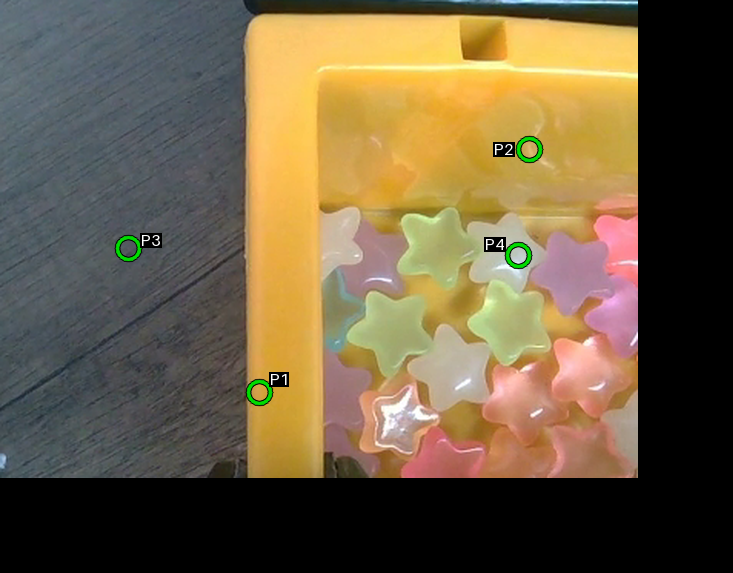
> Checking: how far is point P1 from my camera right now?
About 8 cm
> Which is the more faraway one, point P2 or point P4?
Point P4
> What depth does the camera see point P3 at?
About 16 cm
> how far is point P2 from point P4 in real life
About 5 cm
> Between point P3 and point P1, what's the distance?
About 9 cm
